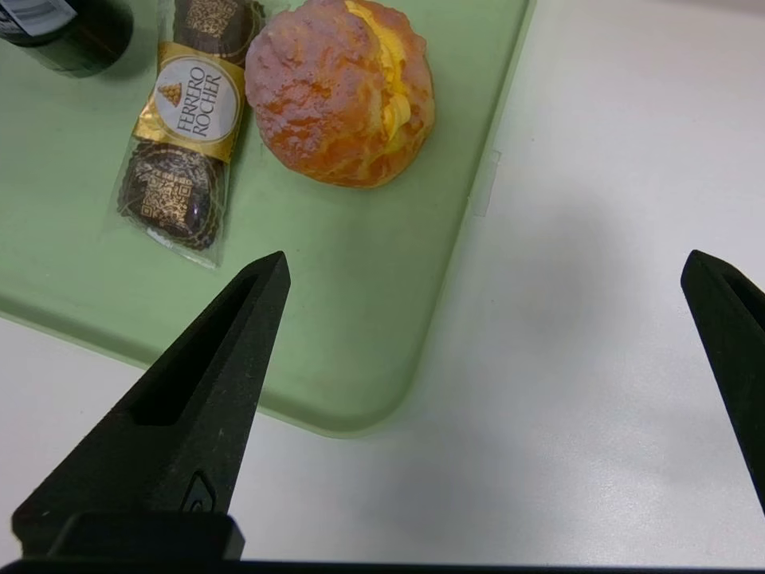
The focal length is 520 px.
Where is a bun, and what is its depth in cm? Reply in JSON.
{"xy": [339, 91], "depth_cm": 18.7}
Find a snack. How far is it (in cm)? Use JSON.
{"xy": [185, 135], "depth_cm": 21.8}
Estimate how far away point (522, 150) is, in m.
0.232
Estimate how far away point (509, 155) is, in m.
0.233
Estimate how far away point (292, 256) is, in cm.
24.0
